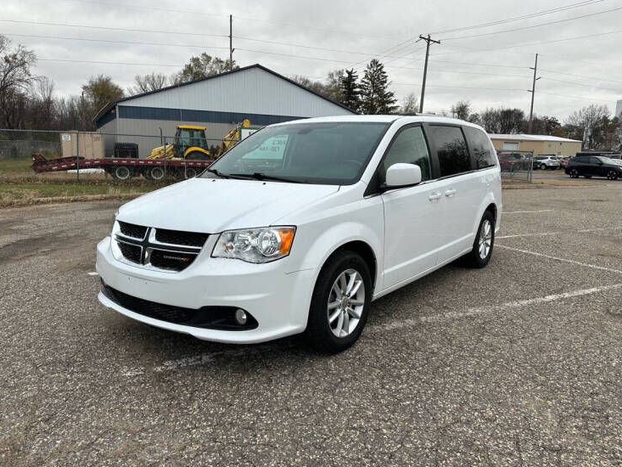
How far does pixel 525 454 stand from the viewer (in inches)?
91.8

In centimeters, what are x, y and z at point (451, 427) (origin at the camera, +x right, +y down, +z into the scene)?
(79, 109, 255)

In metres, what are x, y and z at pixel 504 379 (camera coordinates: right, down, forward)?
(1.31, 0.99, 3.07)

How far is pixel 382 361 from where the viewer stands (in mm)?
3314

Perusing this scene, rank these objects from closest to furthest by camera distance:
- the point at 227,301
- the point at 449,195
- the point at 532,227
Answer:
the point at 227,301 → the point at 449,195 → the point at 532,227

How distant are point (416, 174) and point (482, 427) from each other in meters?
1.92

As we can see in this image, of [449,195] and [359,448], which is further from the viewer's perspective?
[449,195]

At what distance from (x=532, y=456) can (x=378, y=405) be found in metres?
0.85

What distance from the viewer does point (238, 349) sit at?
137 inches

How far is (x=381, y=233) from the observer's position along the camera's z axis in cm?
362

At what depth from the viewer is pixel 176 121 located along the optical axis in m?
31.8

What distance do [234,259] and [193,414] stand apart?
36.7 inches

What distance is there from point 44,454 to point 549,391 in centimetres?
295

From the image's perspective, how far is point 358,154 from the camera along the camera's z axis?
376cm

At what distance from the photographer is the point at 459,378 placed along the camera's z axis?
308cm

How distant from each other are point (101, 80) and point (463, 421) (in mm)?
86012

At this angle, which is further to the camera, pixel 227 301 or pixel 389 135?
pixel 389 135

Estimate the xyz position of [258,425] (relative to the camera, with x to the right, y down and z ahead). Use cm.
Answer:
(-29, 108, 255)

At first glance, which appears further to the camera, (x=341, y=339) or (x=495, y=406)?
(x=341, y=339)

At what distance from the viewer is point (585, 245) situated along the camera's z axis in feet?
24.8

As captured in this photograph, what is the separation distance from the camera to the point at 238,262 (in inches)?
111

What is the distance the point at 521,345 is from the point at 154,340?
290cm

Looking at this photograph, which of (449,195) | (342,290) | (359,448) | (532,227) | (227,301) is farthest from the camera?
(532,227)
